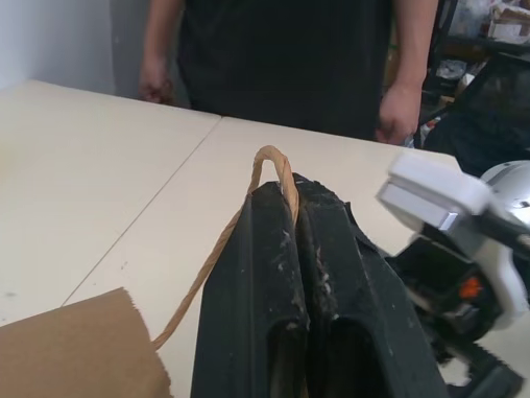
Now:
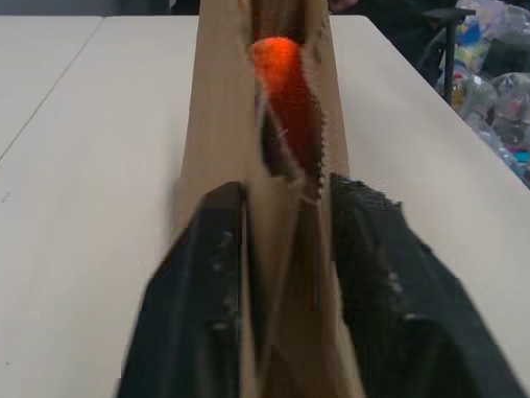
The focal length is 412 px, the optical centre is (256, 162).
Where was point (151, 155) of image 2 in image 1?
hidden
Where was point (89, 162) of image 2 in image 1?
[183, 253]
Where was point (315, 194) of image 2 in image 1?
on the gripper
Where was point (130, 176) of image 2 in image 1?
hidden
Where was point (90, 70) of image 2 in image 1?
[201, 166]
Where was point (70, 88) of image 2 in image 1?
[183, 180]
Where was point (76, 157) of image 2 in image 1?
[175, 246]
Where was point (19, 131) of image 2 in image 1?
[139, 211]
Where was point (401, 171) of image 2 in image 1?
hidden
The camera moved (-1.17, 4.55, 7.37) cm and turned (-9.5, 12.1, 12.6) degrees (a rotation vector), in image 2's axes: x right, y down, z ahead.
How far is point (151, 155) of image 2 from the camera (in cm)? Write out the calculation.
Match in image 1: hidden, so can't triangulate
Depth: about 31.7 cm
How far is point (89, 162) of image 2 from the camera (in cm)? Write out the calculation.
Match in image 1: (183, 253)
Lens distortion: small
With the camera's turn undone = (183, 253) rotated by (9.5, -12.1, -12.6) degrees = (108, 210)
Disparity in y = 210 - 162 = 48 px
Pixels from centre = 210 - 162 = 48 px
Depth = (focal length * move down - pixels from centre * move ahead) / disparity = (412 * 4.55 - 48 * 7.37) / 48 = (1874.6 - 353.76) / 48 = 1520.84 / 48 = 31.7 cm
